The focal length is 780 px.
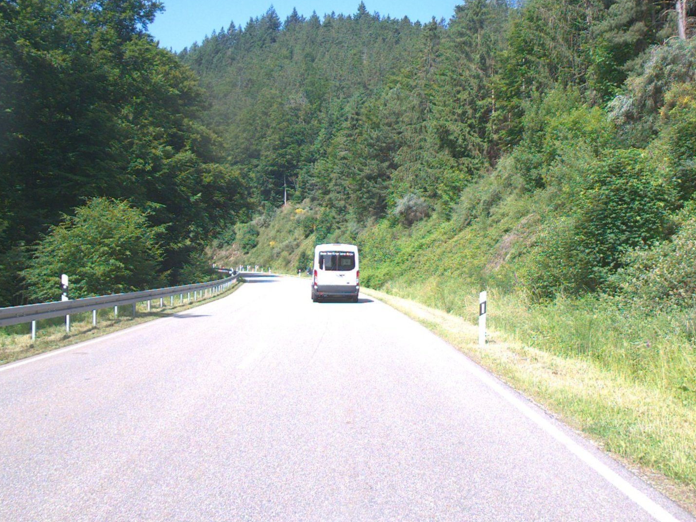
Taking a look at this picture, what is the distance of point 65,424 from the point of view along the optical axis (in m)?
7.71

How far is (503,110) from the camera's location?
5684 centimetres

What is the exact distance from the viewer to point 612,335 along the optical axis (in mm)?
16508

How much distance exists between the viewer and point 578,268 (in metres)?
20.0

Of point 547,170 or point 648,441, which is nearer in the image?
point 648,441

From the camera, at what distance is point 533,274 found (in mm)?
23081

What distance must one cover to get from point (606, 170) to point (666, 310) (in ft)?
20.3

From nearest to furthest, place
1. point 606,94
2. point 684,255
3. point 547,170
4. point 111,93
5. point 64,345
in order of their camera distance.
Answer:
point 64,345 → point 684,255 → point 547,170 → point 606,94 → point 111,93

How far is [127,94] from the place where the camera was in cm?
6447

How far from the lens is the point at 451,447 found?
6777mm

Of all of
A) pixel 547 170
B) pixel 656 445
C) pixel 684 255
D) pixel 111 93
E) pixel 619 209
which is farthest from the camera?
pixel 111 93

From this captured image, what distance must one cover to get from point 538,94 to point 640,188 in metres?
25.5

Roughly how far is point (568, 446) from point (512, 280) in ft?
68.7

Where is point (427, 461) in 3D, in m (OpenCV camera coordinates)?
(0.63, 1.52, 6.22)

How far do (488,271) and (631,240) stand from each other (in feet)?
47.4

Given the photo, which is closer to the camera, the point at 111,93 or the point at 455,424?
the point at 455,424

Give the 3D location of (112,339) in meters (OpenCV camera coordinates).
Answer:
(-5.08, 1.61, 17.02)

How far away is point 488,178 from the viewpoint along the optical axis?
54.2 metres

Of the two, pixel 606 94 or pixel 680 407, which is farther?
pixel 606 94

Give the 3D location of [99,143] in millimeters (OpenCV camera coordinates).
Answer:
(-18006, -8097, 57427)

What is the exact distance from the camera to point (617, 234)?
20.1 meters

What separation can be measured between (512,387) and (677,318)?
231 inches

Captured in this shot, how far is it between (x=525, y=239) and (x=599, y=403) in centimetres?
2518
